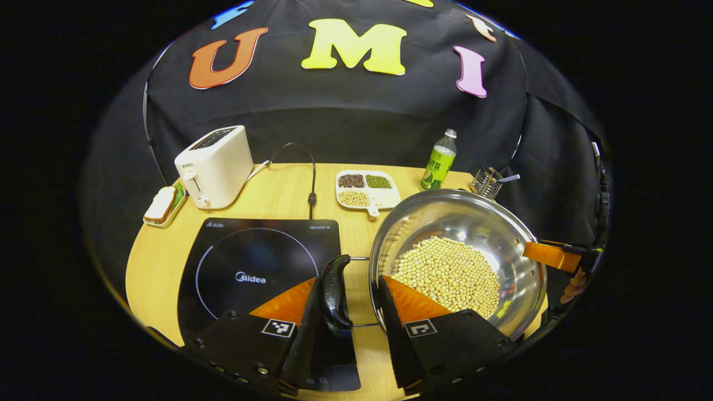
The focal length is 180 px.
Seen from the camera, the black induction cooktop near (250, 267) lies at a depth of 193 millimetres.
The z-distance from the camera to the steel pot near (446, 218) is 257 millimetres.
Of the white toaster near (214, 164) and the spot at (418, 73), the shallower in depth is the white toaster near (214, 164).
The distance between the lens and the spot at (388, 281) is 136 millimetres.
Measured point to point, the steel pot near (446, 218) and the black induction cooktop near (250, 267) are 299 millimetres apart.
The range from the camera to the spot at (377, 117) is 542 millimetres.
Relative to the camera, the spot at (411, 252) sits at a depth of 237 millimetres.
